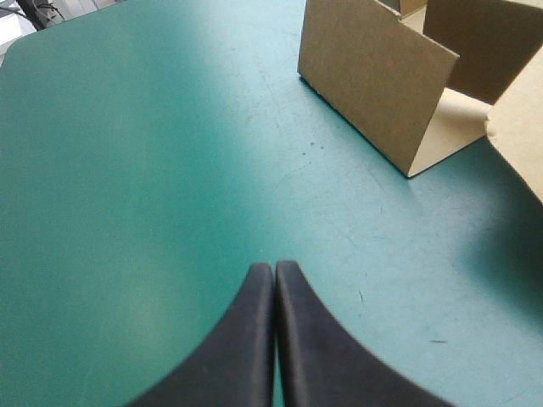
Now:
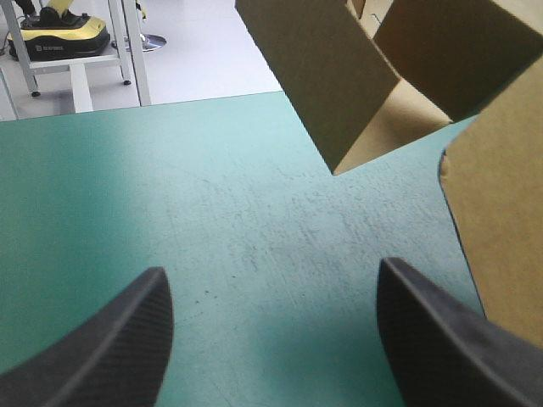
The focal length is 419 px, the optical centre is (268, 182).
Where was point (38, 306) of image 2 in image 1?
[160, 172]
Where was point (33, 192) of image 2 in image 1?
[132, 74]
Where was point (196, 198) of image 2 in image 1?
[287, 54]
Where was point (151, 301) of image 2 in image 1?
on the gripper
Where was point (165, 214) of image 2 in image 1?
[259, 76]
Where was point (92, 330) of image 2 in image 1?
on the gripper
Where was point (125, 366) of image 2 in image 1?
on the gripper
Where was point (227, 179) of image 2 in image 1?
hidden
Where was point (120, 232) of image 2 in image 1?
[218, 99]
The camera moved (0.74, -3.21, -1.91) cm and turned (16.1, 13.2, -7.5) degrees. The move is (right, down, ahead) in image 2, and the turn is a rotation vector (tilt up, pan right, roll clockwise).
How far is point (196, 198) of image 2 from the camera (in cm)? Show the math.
In image 1: (287, 54)
Lens distortion: small
With the camera's turn undone = (287, 54) rotated by (-16.1, -13.2, 7.5) degrees = (199, 172)
Shift in y = 172 - 198 = -26 px
Pixels from centre = 172 - 182 = -10 px
Depth = (focal length · move down - pixels from centre · move ahead) / shift = (419 · (-3.21) - (-10) · (-1.91)) / (-26) = (-1344.99 - 19.1) / (-26) = -1364.09 / (-26) = 52.5 cm
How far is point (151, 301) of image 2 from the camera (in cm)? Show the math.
In image 1: it moves with the camera, so can't triangulate
Depth by eye ≈ 10.0 cm
